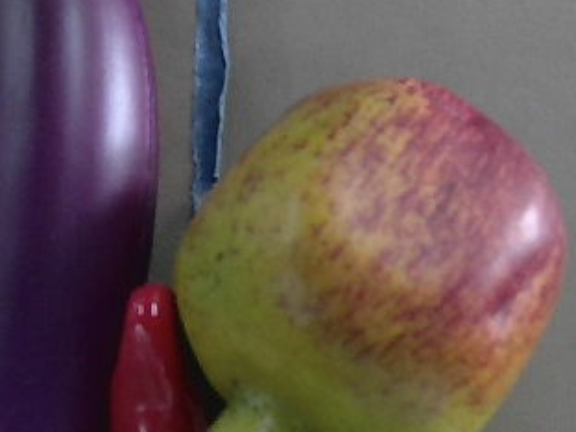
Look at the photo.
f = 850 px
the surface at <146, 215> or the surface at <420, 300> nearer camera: The surface at <420, 300>.
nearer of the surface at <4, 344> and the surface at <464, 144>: The surface at <464, 144>.
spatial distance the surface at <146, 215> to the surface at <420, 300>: 7.7 centimetres.
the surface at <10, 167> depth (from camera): 18.7 centimetres.
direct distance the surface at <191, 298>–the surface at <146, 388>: 2.4 centimetres.
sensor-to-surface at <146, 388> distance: 17.2 centimetres.
